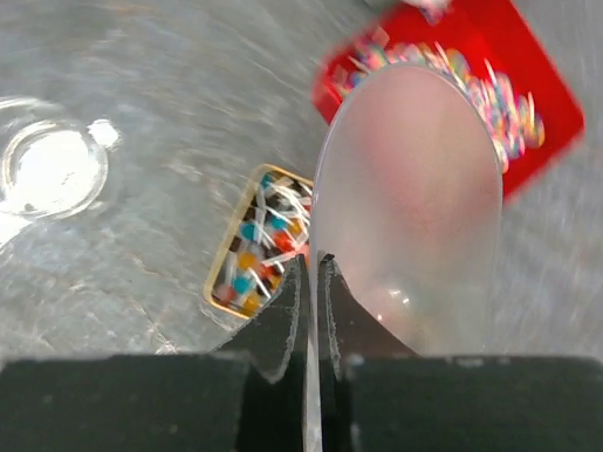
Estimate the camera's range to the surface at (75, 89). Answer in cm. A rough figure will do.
Depth: 37 centimeters.
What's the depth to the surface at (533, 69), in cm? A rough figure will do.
The surface at (533, 69) sits about 41 centimeters away.
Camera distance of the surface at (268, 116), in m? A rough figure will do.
The surface at (268, 116) sits about 0.40 meters away.
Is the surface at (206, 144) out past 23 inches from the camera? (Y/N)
N
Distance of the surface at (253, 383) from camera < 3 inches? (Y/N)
Y
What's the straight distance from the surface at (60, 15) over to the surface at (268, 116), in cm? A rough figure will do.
Approximately 19 centimeters.
